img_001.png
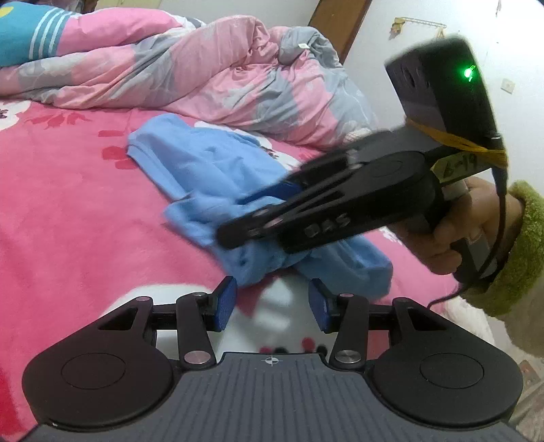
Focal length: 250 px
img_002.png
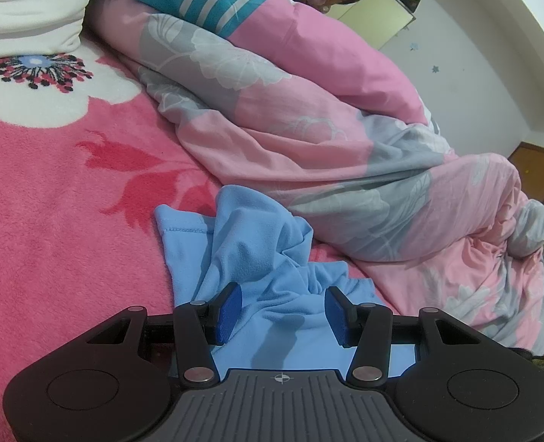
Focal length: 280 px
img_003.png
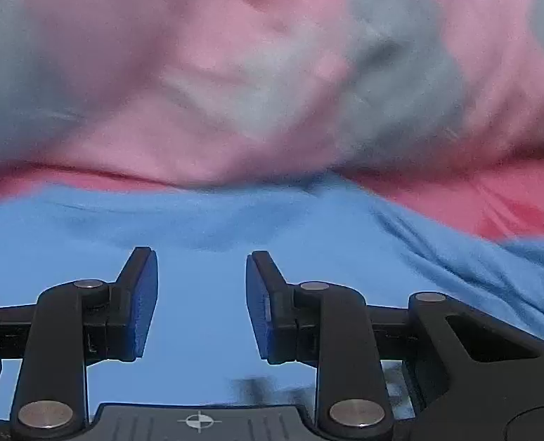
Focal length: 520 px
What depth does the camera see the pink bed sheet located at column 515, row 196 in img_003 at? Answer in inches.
Its depth is about 18.9 inches.
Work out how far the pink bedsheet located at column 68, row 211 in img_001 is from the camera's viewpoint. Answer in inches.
The depth is 6.0 inches.
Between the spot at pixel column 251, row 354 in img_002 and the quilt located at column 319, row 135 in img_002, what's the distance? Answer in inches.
~8.5 inches
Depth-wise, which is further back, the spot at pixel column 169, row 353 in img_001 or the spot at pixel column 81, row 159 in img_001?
The more distant is the spot at pixel column 81, row 159 in img_001.
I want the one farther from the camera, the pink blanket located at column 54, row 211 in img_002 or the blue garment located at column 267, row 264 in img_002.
That's the blue garment.
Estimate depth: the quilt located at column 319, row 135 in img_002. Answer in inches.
About 10.7 inches.
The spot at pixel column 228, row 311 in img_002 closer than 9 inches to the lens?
Yes
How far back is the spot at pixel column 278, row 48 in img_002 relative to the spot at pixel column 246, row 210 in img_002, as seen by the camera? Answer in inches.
Approximately 3.9 inches.
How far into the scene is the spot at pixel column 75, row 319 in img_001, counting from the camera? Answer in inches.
Its depth is about 3.8 inches.
